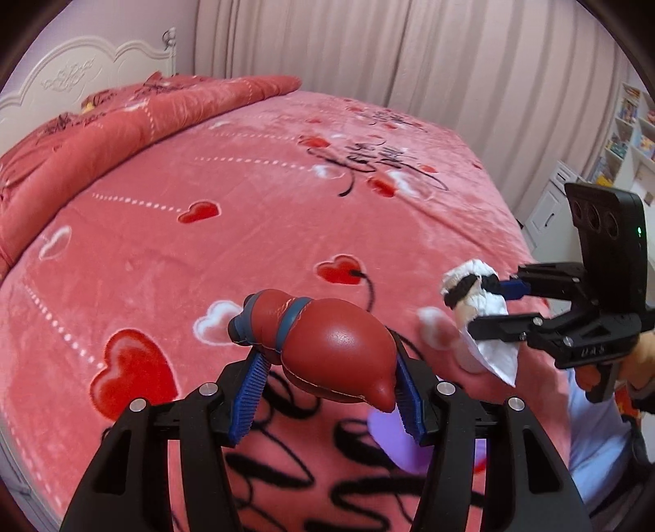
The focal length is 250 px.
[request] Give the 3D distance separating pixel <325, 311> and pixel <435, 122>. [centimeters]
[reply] About 180.7 cm
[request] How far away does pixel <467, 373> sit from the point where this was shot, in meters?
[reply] About 0.198 m
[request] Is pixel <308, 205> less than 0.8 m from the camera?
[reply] Yes
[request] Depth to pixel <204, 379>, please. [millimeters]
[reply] About 169 mm
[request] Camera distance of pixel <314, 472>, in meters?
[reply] About 0.136 m
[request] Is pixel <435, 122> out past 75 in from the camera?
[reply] No
